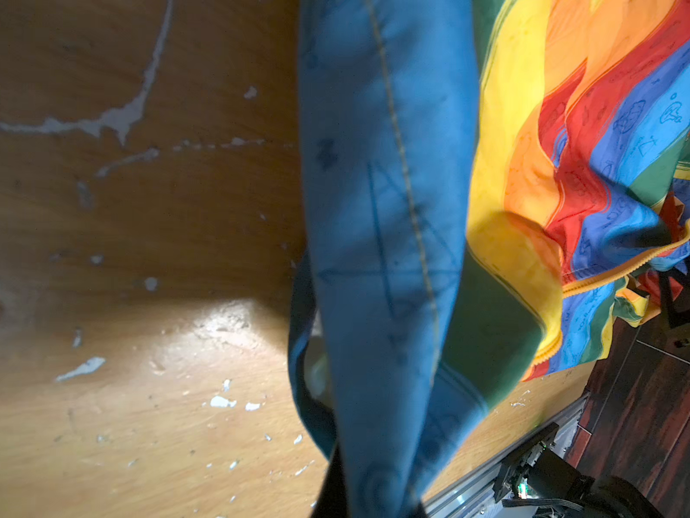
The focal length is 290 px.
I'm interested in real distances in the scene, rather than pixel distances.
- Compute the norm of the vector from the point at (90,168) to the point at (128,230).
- 0.017 metres
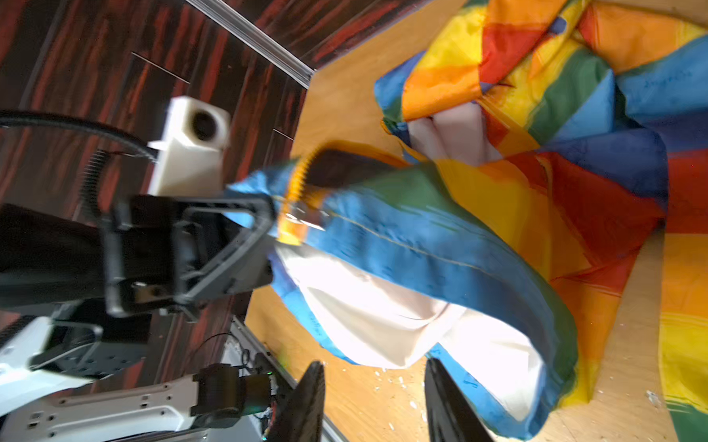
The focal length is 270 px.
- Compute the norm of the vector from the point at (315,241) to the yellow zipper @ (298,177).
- 0.036 metres
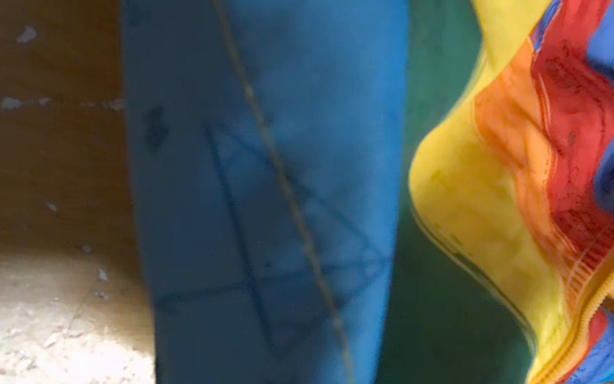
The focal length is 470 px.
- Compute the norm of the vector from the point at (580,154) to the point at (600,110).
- 0.021 metres
